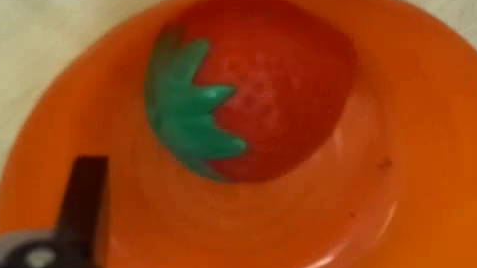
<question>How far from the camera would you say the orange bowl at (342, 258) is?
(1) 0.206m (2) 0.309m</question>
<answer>(1)</answer>
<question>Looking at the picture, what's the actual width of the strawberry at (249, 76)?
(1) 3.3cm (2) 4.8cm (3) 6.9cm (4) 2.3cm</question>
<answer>(2)</answer>
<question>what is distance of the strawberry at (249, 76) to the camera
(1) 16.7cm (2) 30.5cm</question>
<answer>(1)</answer>
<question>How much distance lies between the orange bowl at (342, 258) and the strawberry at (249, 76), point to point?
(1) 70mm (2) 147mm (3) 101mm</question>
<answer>(1)</answer>
